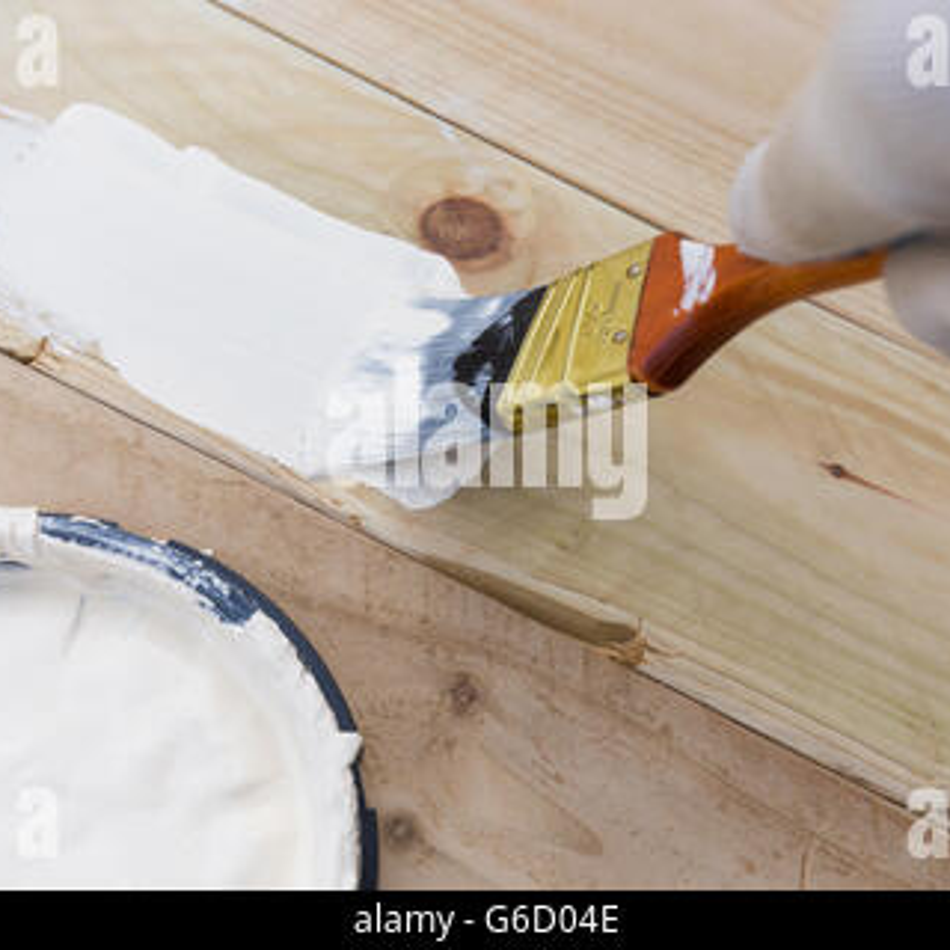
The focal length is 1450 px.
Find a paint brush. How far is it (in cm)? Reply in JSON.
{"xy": [574, 342], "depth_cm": 41.2}
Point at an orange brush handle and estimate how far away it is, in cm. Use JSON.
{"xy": [719, 301], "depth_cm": 36.3}
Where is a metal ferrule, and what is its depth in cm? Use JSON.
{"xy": [577, 339], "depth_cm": 41.1}
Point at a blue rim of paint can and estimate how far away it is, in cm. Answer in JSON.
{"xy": [227, 610], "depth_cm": 43.9}
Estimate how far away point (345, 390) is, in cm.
46.6
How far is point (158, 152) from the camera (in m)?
0.49
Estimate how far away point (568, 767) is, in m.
0.45
